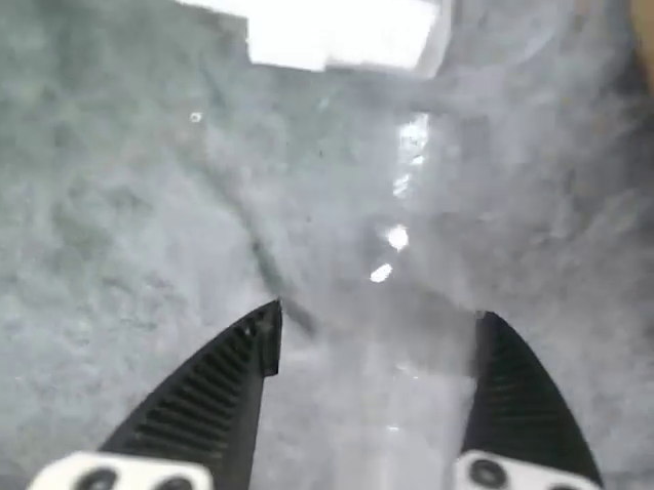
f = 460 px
depth from camera for pixel (232, 56)
Roughly is fine. Write numbers in words.
Answer: Five inches.
depth from camera for pixel (402, 179)
Roughly is fine. Write numbers in words.
Answer: Five inches.
depth from camera for pixel (321, 203)
Roughly is fine. Write numbers in words.
Answer: Five inches.
